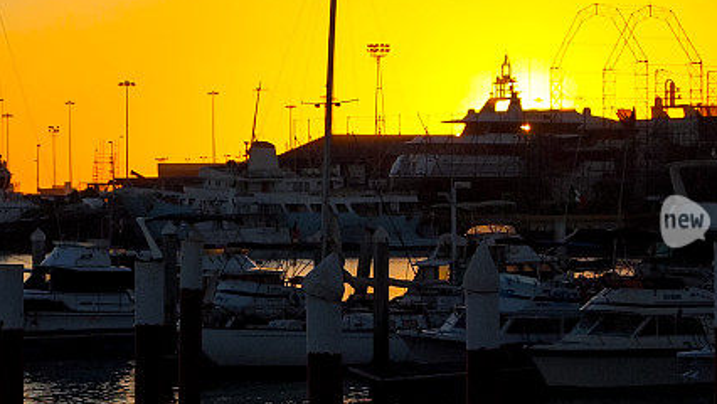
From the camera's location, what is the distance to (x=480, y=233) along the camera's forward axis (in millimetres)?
62425

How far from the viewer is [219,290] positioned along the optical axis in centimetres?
5010

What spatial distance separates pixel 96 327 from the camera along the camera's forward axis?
1944 inches

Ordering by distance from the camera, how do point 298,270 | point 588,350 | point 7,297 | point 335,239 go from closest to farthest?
point 7,297 → point 588,350 → point 335,239 → point 298,270

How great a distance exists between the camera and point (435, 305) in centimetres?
4525

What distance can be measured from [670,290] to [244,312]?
39.0 feet

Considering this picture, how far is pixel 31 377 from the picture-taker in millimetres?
44804

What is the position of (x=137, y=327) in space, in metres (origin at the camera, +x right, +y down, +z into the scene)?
(-2.21, 1.25, 17.36)

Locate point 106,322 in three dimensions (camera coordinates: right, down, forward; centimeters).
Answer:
(-717, 343, 4947)

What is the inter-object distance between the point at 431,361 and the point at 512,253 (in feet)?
34.7

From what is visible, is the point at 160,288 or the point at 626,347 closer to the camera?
the point at 160,288

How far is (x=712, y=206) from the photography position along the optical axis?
165ft

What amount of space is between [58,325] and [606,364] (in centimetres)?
1792

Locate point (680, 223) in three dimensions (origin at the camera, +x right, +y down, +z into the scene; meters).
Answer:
(9.43, 0.62, 50.80)

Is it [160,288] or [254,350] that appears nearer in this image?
[160,288]

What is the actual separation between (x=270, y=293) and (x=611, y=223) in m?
29.3

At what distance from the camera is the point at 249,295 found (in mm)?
48696

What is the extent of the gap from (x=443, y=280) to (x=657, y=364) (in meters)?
12.5

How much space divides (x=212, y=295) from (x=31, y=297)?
5.19 m

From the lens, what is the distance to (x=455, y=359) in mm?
40553

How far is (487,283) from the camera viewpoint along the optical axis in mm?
13977

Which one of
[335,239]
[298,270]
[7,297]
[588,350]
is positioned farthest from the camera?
[298,270]

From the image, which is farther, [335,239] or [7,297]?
[335,239]
